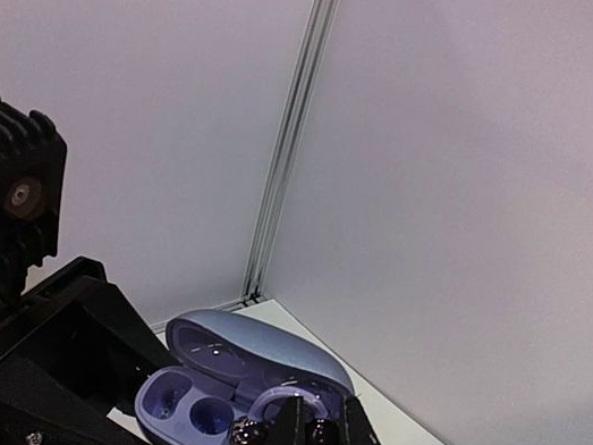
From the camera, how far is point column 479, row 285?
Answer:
51.9 centimeters
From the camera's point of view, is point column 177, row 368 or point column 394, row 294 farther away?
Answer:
point column 394, row 294
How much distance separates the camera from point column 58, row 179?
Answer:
10.8 centimeters
